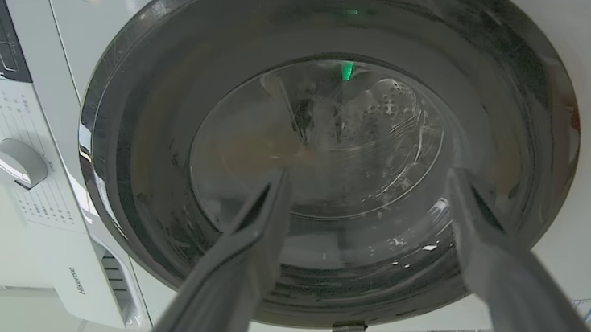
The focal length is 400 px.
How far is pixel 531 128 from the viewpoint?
0.351m

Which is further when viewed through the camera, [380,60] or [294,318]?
[294,318]

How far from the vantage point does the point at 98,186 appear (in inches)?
16.96

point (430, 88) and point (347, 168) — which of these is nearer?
point (430, 88)

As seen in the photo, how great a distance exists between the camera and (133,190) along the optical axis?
1.422 ft

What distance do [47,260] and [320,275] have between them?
13.67 inches

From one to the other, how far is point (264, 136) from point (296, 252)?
0.185 metres

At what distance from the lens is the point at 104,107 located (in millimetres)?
375

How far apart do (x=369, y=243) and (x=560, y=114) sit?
29.7 centimetres

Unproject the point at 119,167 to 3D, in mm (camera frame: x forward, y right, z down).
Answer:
(414, -166, 1)

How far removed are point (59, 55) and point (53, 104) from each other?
56 millimetres

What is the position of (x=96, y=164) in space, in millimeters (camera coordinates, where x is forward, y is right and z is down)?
(414, -187, -2)

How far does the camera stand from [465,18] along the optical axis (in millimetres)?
302

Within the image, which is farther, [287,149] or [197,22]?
[287,149]

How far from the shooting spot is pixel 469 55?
31.9 cm

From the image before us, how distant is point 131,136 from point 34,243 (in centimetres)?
26.5

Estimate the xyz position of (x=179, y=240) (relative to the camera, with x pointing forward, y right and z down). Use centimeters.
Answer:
(49.1, -13.2, 8.6)

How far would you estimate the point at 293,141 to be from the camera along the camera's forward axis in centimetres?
46.6

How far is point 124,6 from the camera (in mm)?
367

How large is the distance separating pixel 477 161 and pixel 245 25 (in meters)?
0.261

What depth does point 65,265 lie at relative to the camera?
562 millimetres
